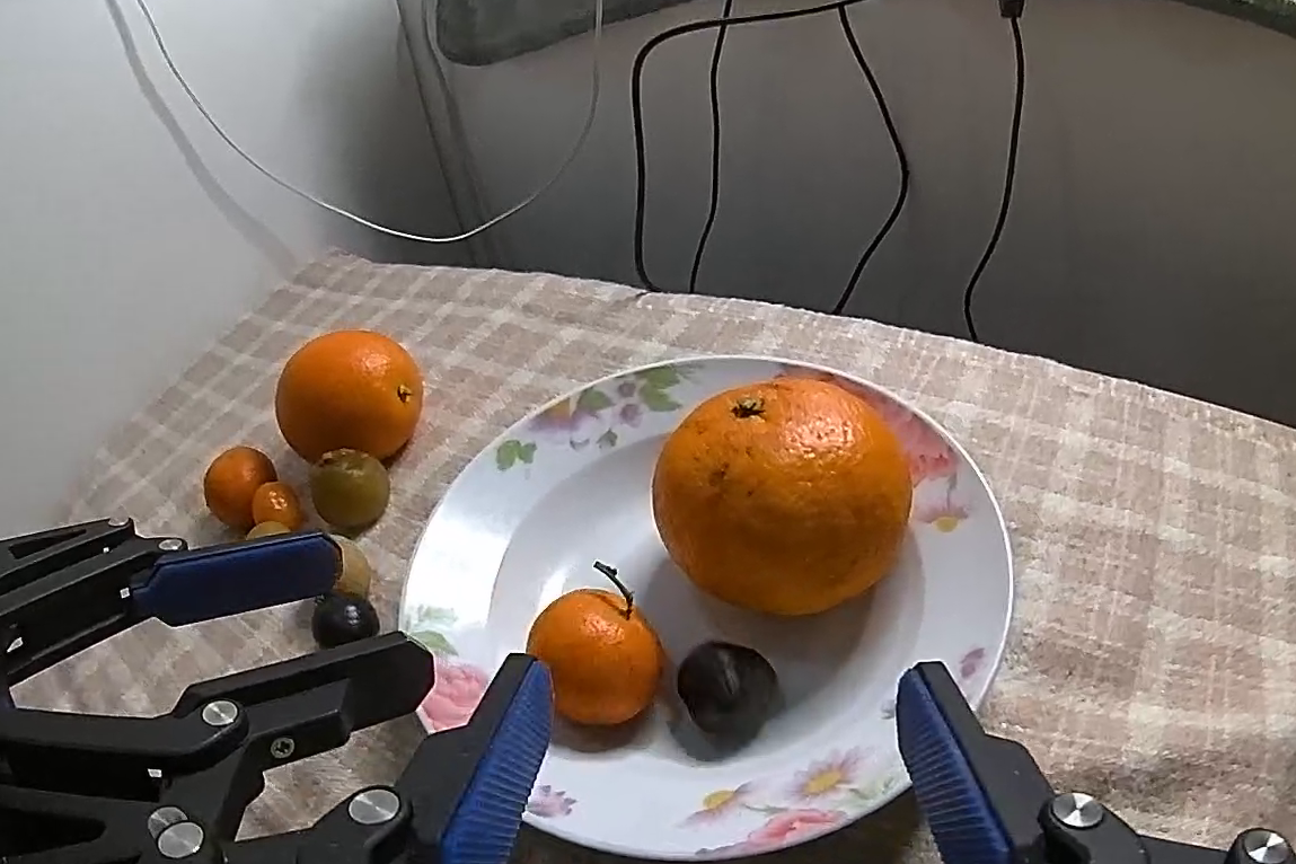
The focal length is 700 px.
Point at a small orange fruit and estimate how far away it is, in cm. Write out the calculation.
Pixel: (598, 645)
Endpoints: (561, 595), (632, 717)
Span in the image = √((632 − 561)² + (717 − 595)²) = 141 px
Real span ≈ 3.6 cm
Depth = focal length × real span / span in the image = 700 × 3.6 / 141 = 17.9 cm
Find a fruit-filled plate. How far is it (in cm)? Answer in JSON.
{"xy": [554, 502], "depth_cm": 22.8}
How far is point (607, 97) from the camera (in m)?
0.431
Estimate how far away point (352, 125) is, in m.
0.448
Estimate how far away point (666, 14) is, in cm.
36.8
